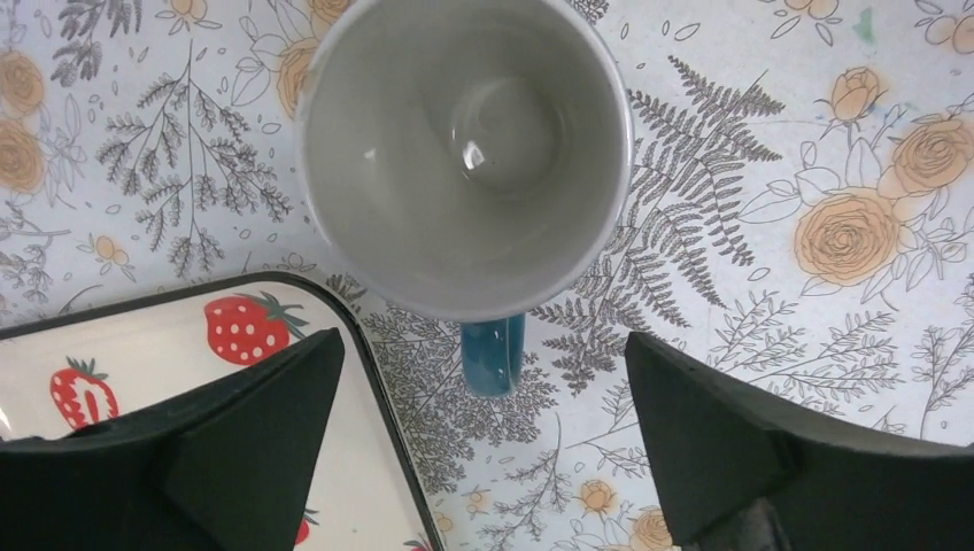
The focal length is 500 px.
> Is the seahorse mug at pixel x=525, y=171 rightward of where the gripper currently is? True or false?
True.
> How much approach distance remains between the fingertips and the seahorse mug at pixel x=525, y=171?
About 8 centimeters.
